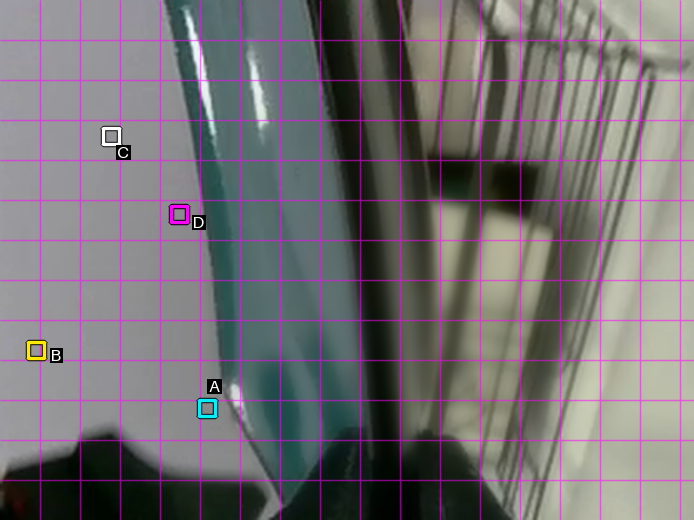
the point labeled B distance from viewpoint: 87.7 centimetres
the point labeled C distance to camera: 90.3 centimetres
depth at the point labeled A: 89.7 centimetres
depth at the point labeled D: 90.7 centimetres
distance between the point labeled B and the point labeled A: 15.7 centimetres
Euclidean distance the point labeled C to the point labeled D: 9.1 centimetres
